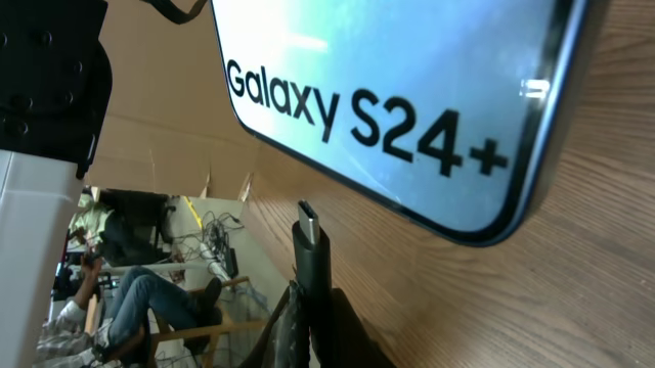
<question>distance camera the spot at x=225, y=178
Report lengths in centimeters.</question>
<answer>Roughly 81.4 cm.</answer>
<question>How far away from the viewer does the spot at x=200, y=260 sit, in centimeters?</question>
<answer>Close to 289.0 cm.</answer>
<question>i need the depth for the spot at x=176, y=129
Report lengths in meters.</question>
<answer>0.695 m or so.</answer>
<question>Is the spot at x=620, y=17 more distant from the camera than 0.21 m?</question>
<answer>yes</answer>
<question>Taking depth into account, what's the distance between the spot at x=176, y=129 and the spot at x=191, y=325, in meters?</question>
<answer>Just about 1.828 m.</answer>
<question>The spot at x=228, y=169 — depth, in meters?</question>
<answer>About 0.810 m.</answer>
